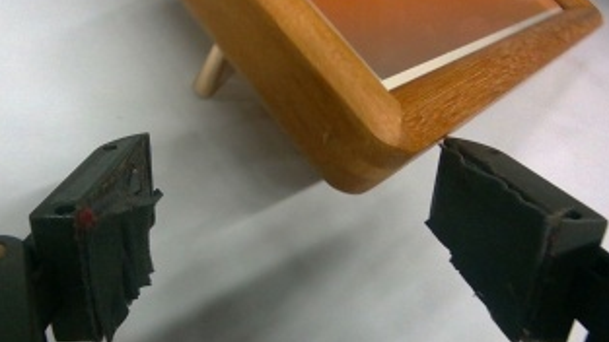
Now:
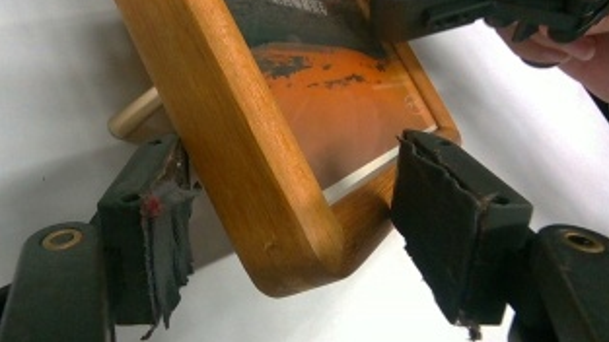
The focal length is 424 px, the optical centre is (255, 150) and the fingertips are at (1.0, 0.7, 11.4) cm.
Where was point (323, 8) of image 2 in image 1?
out of view
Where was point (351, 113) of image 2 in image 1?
[421, 8]
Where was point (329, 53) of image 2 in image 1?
out of view
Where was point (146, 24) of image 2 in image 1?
out of view
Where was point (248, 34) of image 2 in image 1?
out of view
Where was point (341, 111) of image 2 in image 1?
[407, 8]
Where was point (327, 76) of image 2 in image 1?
out of view
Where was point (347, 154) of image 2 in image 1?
[417, 45]
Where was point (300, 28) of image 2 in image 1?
out of view
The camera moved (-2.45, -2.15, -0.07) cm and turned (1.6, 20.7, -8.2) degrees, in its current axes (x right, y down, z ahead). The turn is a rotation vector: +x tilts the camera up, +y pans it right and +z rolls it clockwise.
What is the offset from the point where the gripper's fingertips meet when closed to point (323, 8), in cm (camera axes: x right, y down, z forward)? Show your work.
In image 1: out of view, so can't triangulate
Estimated depth ~ 16.8 cm
Right of the camera = (x - centre x) * depth / focal length = (323 - 255) * 16.8 / 424 = 2.7 cm
Down from the camera = (y - centre y) * depth / focal length = (8 - 150) * 16.8 / 424 = -5.6 cm
Offset = (right, down, depth) - fingertips = (2.7, -5.6, 16.8) - (1.0, 0.7, 11.4) = (1.7, -6.3, 5.4) cm
Between the fingers? no
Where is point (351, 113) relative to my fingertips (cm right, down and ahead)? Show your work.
In image 1: (421, 8)
Lens distortion: small
Corrected for the turn = (421, 8) rotated by (-1.6, -20.7, 8.2) degrees = (276, 44)
Parallax in x = 276 - 351 = -75 px
Pixels from centre = 276 - 255 = 21 px
Depth = (focal length * move right - pixels from centre * move ahead) / parallax = (424 * (-2.45) - 21 * (-0.07)) / (-75) = (-1038.8 - (-1.47)) / (-75) = -1037.33 / (-75) = 13.8 cm
Right of the camera = (x - centre x) * depth / focal length = (351 - 255) * 13.8 / 424 = 3.1 cm
Down from the camera = (y - centre y) * depth / focal length = (113 - 150) * 13.8 / 424 = -1.2 cm
Offset = (right, down, depth) - fingertips = (3.1, -1.2, 13.8) - (1.0, 0.7, 11.4) = (2.1, -1.9, 2.4) cm
Between the fingers? no
